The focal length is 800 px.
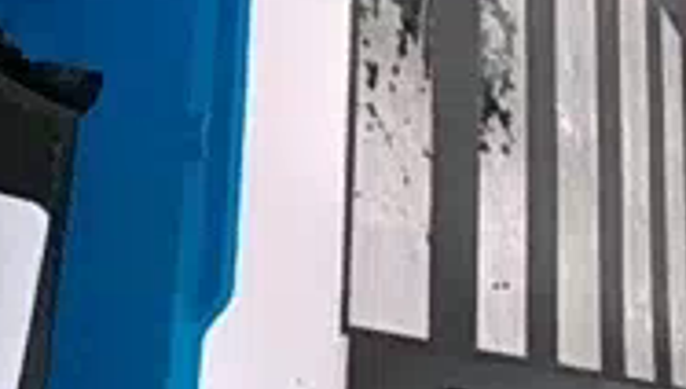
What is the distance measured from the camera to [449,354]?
7.378 feet

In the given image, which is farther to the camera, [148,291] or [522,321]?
[522,321]

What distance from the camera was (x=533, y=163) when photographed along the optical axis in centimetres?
296.5

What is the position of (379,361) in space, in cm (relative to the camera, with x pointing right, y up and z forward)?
(8.4, -40.6, 193.5)

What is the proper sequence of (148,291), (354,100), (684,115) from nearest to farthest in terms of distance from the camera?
(148,291)
(354,100)
(684,115)

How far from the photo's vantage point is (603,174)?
12.092ft

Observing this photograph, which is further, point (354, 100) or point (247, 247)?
point (354, 100)

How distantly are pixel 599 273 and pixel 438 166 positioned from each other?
1.51 metres

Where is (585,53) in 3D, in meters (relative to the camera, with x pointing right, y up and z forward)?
(1.008, 0.592, 3.633)

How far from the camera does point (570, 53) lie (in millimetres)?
3467

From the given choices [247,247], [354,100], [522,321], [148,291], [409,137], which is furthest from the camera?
[522,321]

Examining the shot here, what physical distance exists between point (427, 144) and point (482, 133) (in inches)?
15.27

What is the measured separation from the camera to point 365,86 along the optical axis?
2.00 m

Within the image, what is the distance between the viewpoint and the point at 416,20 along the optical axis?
2294mm

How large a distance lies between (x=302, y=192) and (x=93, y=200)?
0.543ft

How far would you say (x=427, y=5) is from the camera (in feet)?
7.76

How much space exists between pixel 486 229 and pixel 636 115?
6.728 ft

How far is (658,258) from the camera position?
4406 mm

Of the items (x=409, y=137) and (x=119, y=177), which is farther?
(x=409, y=137)

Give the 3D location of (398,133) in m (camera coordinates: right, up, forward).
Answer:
(0.133, 0.153, 2.127)

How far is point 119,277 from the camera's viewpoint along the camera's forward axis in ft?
0.71

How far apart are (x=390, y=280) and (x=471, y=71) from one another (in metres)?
0.86

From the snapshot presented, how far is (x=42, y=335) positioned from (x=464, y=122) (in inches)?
93.04
